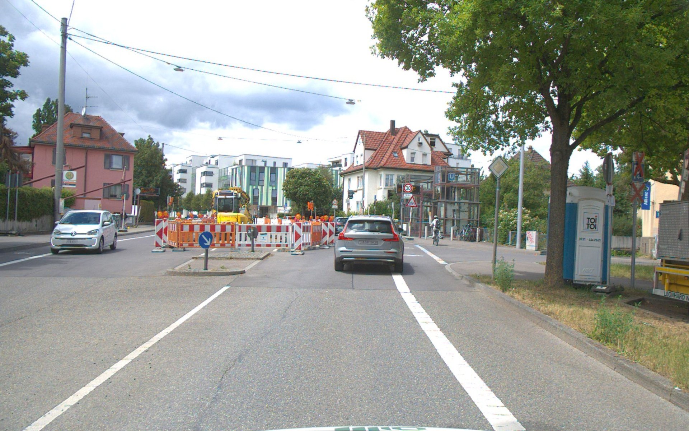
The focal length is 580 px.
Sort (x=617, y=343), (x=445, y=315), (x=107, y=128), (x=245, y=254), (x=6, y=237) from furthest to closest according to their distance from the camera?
1. (x=107, y=128)
2. (x=6, y=237)
3. (x=245, y=254)
4. (x=445, y=315)
5. (x=617, y=343)

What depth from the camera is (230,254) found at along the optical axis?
19.8 meters

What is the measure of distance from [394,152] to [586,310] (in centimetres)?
6456

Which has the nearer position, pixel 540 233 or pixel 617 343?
pixel 617 343

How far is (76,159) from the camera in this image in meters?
57.6

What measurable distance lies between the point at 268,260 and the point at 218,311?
993cm

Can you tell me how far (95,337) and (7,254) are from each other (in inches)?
605

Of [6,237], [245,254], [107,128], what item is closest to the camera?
[245,254]

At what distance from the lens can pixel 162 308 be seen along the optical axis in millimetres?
9275

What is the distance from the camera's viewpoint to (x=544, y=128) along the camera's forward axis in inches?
519

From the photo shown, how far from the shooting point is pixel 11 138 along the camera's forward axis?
33.9 metres

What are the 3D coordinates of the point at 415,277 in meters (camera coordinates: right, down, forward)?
(1.63, 1.55, 14.47)

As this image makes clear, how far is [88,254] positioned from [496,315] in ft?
53.0

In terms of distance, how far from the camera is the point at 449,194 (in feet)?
144

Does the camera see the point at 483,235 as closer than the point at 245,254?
No

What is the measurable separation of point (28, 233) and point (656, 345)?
31.8 metres

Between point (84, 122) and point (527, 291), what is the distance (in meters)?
60.1

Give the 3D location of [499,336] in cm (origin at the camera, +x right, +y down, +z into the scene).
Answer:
(196, 155, 759)

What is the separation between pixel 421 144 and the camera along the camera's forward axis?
2868 inches

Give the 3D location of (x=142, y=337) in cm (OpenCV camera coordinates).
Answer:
(-255, 146, 711)

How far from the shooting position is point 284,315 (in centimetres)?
873

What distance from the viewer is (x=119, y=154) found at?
59.7 m

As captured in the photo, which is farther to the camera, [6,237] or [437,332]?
[6,237]
